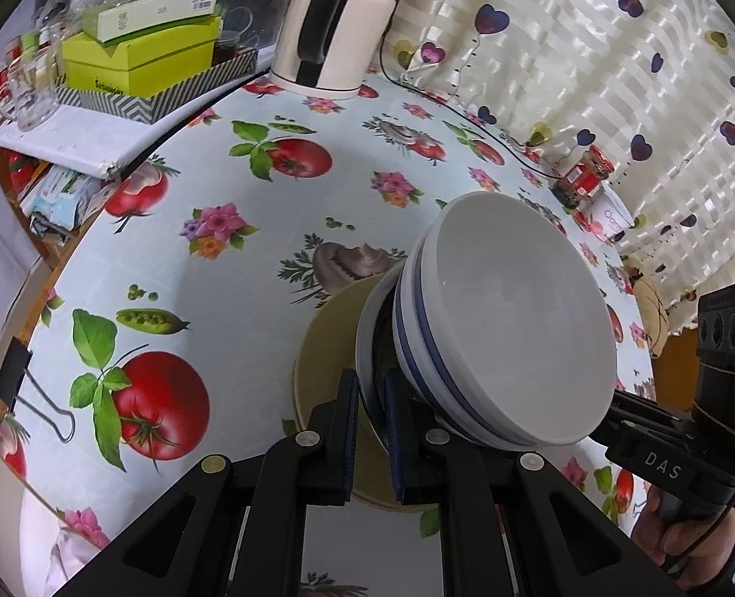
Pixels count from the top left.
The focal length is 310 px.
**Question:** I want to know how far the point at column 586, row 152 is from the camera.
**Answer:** 16.1 in

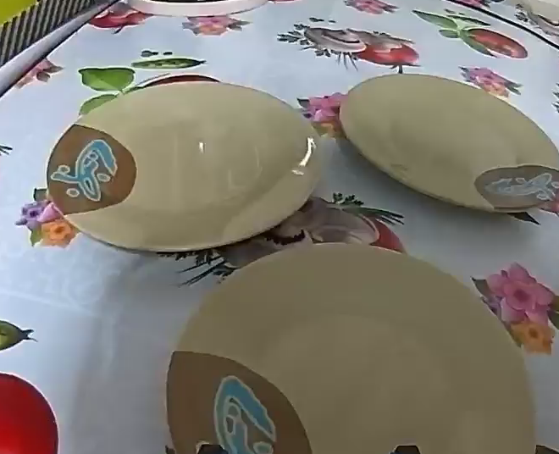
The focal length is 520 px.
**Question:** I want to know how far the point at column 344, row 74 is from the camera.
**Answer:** 15.4 in

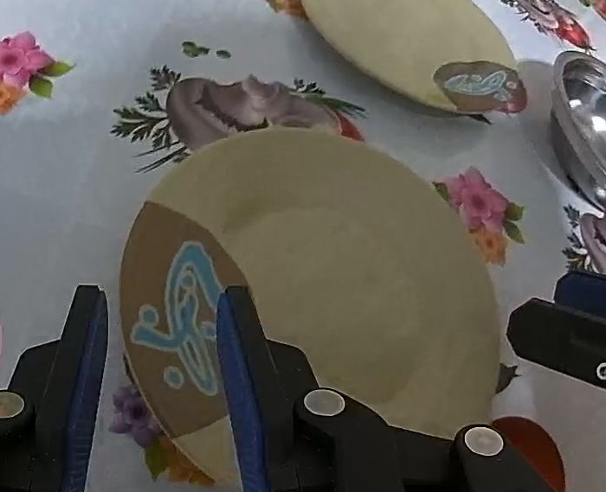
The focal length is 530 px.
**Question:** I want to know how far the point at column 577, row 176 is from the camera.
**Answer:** 11.7 in

